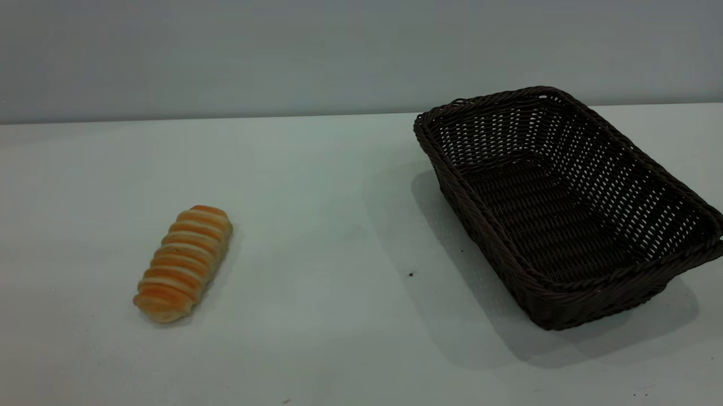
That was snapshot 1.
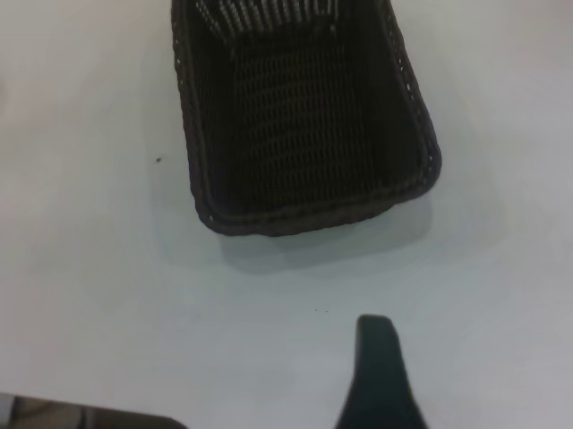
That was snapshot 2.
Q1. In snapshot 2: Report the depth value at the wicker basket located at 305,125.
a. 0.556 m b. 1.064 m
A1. a

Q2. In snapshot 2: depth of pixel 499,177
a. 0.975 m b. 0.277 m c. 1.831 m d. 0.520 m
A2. d

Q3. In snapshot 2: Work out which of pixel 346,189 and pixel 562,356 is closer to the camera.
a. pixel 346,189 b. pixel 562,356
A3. b

